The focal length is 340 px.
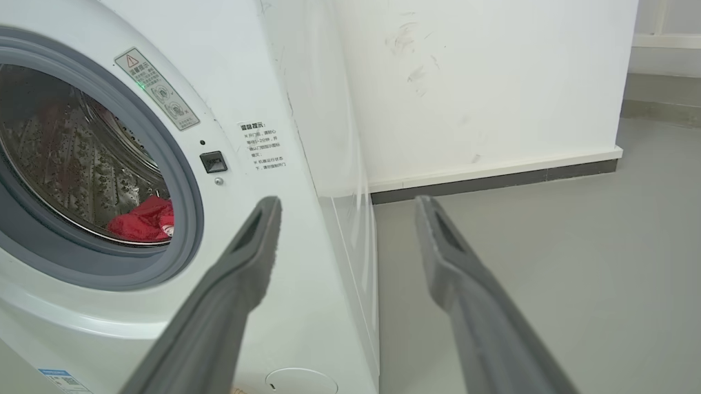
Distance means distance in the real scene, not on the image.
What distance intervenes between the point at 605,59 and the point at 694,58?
0.60 meters

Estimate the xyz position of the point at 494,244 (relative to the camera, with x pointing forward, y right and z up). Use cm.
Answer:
(82.7, 34.7, -11.4)

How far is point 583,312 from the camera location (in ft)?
2.08

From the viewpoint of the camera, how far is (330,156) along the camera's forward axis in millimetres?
437

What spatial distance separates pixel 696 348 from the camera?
0.54 meters

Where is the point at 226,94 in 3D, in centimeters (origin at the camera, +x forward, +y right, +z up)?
(28.2, -10.6, 8.8)

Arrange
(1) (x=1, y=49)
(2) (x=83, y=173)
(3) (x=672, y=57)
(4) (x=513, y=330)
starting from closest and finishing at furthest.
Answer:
1. (4) (x=513, y=330)
2. (1) (x=1, y=49)
3. (2) (x=83, y=173)
4. (3) (x=672, y=57)

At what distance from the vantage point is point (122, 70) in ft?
0.97

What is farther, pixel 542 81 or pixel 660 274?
pixel 542 81

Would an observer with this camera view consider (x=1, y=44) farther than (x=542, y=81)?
No

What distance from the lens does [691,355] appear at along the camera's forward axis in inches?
20.87

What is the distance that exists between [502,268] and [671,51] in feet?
3.38

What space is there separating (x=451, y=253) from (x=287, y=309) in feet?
1.28

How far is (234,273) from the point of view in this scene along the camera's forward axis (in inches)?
3.17

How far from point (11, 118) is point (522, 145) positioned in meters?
1.07

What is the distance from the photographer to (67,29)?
275 millimetres

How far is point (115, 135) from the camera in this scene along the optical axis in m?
0.76

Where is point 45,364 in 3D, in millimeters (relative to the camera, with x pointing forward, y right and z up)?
(572, -543, -299)

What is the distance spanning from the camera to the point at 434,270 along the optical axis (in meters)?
0.09

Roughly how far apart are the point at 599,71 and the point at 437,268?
0.98 m

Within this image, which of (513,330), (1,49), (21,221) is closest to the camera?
(513,330)

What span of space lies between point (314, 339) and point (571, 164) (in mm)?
858

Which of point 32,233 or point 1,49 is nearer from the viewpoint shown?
point 1,49
